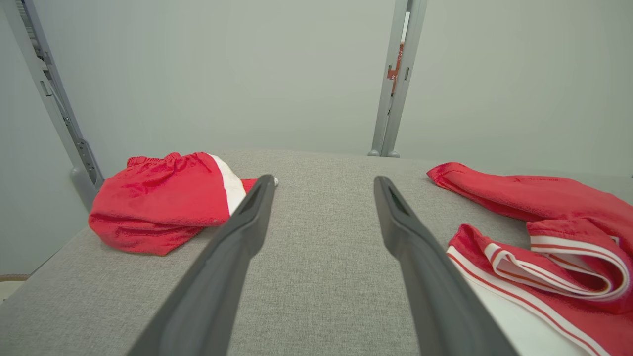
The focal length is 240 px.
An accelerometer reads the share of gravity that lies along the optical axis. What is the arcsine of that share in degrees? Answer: 33
